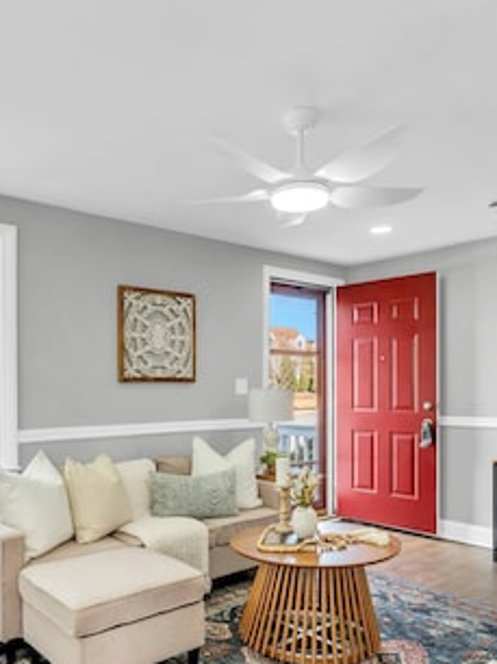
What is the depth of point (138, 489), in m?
3.641
